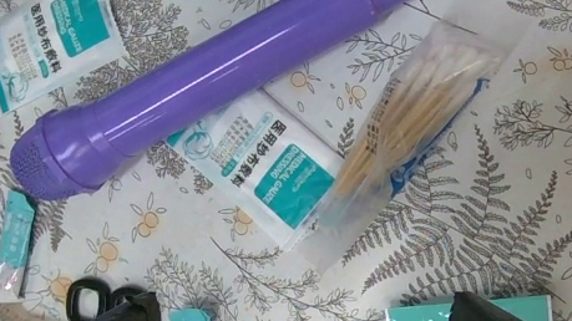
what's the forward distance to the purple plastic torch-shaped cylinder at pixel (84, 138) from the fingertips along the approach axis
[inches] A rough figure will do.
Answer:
6 inches.
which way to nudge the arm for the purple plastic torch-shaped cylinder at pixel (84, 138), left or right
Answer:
Left.
